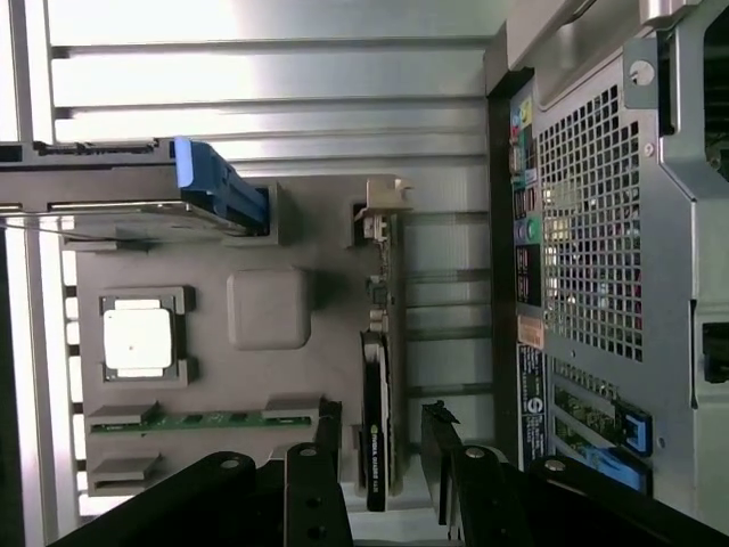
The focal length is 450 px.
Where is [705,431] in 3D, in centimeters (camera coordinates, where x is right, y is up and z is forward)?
(11.2, -5.0, 14.5)

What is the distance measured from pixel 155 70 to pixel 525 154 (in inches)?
9.81

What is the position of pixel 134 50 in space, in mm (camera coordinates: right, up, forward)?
(-154, 154, 299)

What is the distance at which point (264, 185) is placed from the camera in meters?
0.26

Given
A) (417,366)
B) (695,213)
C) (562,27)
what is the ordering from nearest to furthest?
(695,213) < (562,27) < (417,366)

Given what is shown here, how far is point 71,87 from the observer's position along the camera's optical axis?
0.30m

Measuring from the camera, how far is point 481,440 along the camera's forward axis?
1.028 feet

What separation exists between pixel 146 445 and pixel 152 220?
0.19 m

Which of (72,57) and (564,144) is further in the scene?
(72,57)

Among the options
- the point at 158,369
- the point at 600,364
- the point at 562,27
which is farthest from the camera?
the point at 158,369

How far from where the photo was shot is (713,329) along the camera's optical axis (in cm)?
14.4

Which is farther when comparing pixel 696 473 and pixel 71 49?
pixel 71 49

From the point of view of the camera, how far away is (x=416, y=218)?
0.31 metres

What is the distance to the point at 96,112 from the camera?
300mm

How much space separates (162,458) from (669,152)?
0.33 metres

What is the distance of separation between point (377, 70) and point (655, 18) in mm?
186

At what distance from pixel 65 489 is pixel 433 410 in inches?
11.68

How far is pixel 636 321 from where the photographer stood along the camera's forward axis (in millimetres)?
174

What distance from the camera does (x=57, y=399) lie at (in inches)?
11.88

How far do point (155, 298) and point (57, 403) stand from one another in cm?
10.5

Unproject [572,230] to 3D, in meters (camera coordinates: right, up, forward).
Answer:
(0.103, 0.024, 0.221)

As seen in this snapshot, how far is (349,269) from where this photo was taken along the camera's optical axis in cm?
30.3

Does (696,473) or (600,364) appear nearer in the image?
(696,473)
